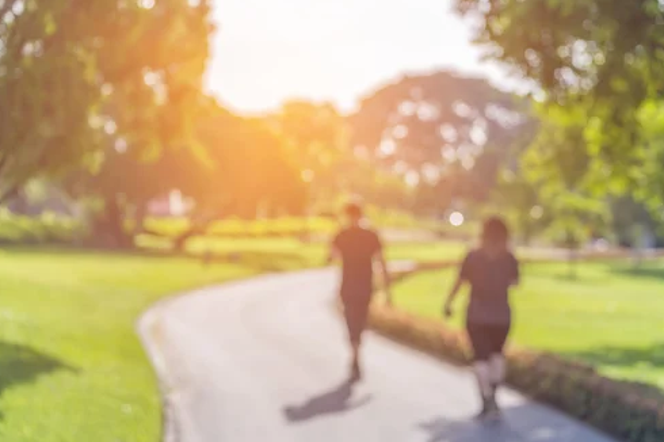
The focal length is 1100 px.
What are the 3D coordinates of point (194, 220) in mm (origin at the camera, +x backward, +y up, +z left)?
(-65410, 41, 8171)

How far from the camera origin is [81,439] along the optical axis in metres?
9.00

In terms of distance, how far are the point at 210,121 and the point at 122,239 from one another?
8.49 meters

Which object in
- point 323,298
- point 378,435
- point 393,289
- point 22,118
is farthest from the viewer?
point 393,289

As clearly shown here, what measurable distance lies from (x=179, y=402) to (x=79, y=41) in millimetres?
4289

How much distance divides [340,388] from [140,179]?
1765 inches

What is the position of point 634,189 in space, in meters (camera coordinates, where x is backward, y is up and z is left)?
(-21.43, 0.63, -5.96)

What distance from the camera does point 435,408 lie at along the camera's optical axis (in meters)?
11.9

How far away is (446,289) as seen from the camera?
132 ft

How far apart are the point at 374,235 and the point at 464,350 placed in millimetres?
3241

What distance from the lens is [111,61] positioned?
14846 mm

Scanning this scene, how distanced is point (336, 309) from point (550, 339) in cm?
656

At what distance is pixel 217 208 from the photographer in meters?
64.6

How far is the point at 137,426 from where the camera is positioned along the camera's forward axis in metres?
10.3

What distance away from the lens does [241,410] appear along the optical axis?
11.9 metres

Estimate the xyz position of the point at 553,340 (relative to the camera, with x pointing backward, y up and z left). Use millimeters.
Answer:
(-22550, -2476, -4573)

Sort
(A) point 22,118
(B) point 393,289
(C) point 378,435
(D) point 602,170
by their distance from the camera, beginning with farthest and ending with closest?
(B) point 393,289 > (D) point 602,170 > (A) point 22,118 > (C) point 378,435

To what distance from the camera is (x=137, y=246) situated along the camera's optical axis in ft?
206

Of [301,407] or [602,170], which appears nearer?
[301,407]

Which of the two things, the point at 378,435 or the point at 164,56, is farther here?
the point at 164,56

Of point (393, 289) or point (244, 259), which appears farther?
point (244, 259)

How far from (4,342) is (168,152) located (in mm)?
44277

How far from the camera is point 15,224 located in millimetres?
55978
